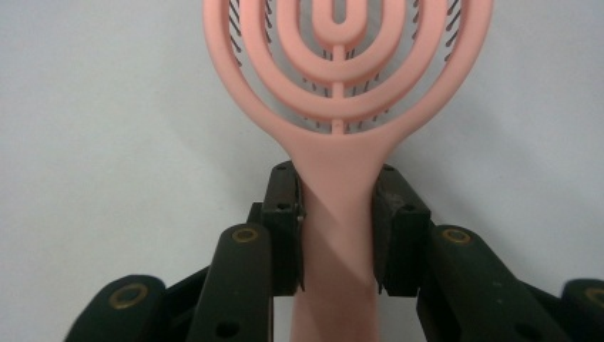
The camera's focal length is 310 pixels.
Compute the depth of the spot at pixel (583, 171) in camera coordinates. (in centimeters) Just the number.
13.1
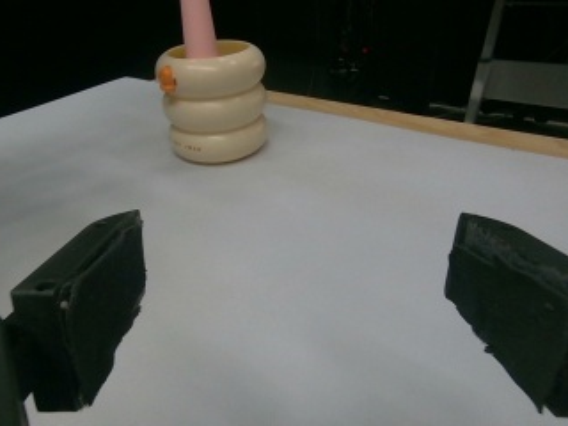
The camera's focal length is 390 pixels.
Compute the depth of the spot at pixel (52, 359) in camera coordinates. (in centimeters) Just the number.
6.2
